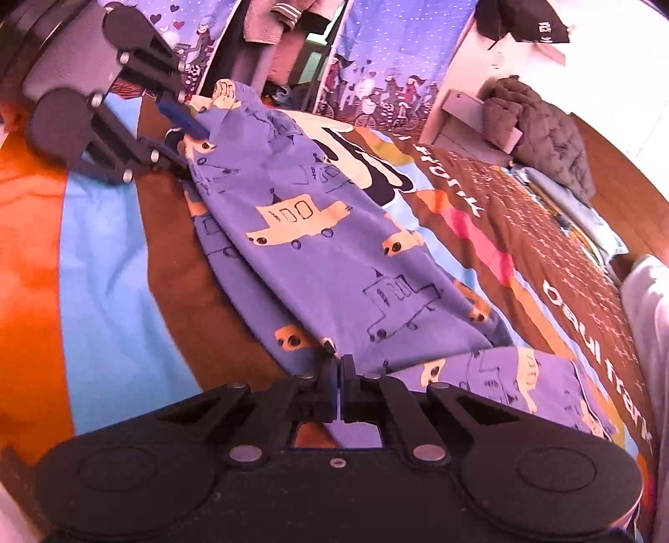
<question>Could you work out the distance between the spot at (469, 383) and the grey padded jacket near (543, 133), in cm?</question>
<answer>145.2</answer>
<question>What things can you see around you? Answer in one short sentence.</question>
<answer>I can see a purple garment with a car print, a colourful bedspread, printed curtains, hanging clothes, a puffy jacket, a black cap and robotic grippers.</answer>
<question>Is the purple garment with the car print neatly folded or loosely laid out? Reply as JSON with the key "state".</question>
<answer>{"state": "loosely laid out"}</answer>
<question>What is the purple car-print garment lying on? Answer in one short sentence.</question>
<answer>It is lying on a multicoloured striped bedspread.</answer>
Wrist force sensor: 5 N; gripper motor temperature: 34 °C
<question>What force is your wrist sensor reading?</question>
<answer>5 N</answer>
